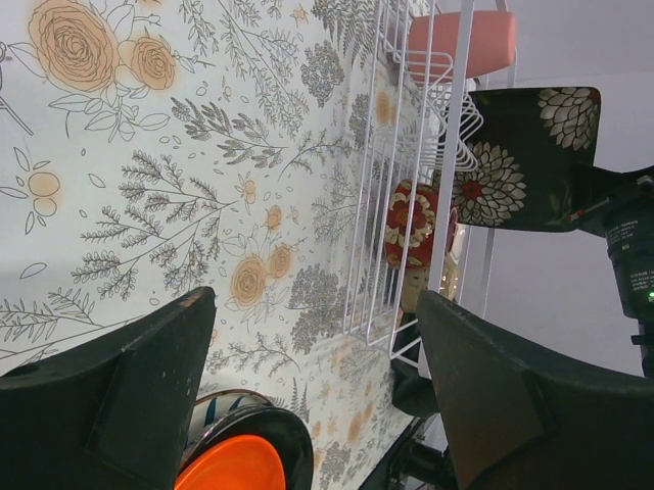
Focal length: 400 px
Q1. Left or right of the claw is the pink cup?
A1. Right.

Q2. What's the remaining forward stroke to the red bowl at column 423, row 225? Give it in inches. A rough figure will do. Spell it out.
A2. Nine inches.

Q3. How deep is the pink cup relative to the fingertips, in the gripper's pointing direction? Give it in inches. A rough figure will do. Spell it out.
A3. Thirteen inches.

Q4. Measure the sideways offset of the red bowl at column 423, row 225 from the jaws. Give it in inches. A rough figure will do. Spell it out.
A4. Right by five inches.

